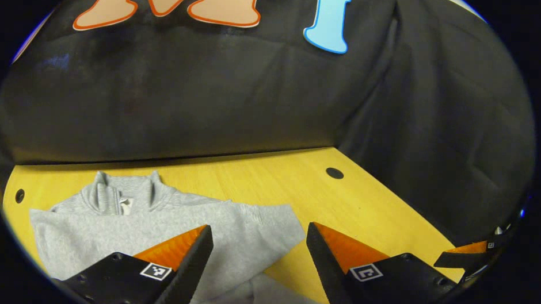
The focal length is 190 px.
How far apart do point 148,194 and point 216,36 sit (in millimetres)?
330

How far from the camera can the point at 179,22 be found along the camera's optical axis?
20.5 centimetres

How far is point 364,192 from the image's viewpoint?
0.41 m

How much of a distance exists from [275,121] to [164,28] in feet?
1.06

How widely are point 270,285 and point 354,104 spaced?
0.56 metres

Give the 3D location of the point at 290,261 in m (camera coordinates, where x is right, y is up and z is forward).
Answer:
(0.031, -0.178, 0.219)

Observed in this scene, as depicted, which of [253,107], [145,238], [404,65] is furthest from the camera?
[404,65]

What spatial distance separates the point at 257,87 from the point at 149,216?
327mm

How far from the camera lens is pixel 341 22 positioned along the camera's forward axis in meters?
0.34

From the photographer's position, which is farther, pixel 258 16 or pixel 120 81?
pixel 258 16

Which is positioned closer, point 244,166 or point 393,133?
point 244,166

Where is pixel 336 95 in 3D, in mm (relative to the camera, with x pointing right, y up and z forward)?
(185, 177, 463)

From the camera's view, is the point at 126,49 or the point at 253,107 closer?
the point at 126,49

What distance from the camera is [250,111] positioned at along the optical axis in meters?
0.37

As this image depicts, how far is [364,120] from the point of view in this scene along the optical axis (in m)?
0.59

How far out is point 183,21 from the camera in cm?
20.7

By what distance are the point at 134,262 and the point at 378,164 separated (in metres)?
0.80

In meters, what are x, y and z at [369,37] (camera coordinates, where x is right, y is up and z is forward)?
(0.310, 0.397, 0.396)

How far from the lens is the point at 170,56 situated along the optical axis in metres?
0.24

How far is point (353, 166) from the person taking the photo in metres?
0.52

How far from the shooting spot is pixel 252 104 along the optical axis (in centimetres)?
36.2

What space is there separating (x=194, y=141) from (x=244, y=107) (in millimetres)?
129

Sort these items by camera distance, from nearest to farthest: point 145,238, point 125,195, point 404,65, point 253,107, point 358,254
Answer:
point 358,254
point 145,238
point 125,195
point 253,107
point 404,65
